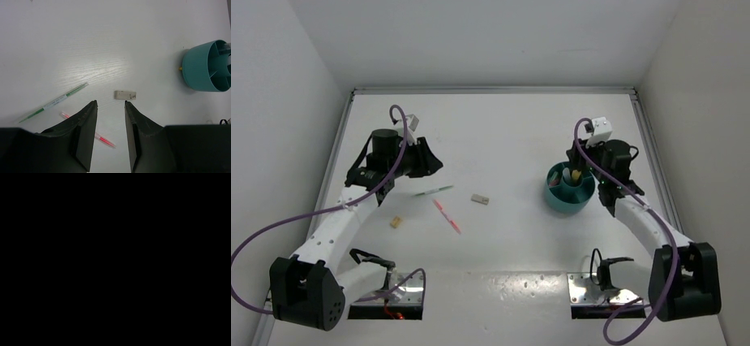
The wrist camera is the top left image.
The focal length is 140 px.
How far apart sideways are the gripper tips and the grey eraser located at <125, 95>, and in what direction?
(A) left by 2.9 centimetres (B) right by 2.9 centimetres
B

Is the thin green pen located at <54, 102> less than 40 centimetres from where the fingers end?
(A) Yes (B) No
A

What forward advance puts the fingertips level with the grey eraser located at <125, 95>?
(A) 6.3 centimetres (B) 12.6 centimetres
B

